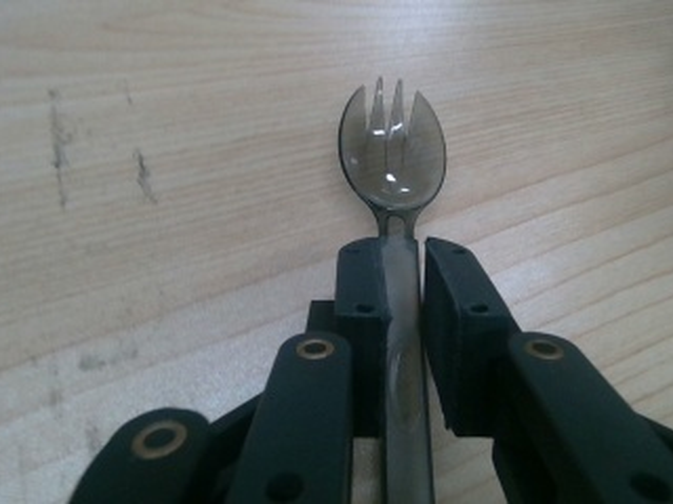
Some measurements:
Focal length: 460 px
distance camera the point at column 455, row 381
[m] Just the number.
0.076
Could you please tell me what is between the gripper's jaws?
A smoky, see-through plastic spork.
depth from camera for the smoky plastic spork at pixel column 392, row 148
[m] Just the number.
0.120
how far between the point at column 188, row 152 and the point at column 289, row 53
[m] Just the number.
0.051
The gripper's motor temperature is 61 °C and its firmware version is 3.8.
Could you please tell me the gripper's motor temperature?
The gripper's motor temperature is 61 °C.
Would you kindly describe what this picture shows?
A dark gripper has its jaws on either side of a translucent grey spork above a light wood-grain surface with a few dark scuff marks.
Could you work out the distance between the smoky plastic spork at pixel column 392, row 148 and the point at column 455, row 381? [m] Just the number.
0.066
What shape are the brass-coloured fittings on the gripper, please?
They are round, like small rings.
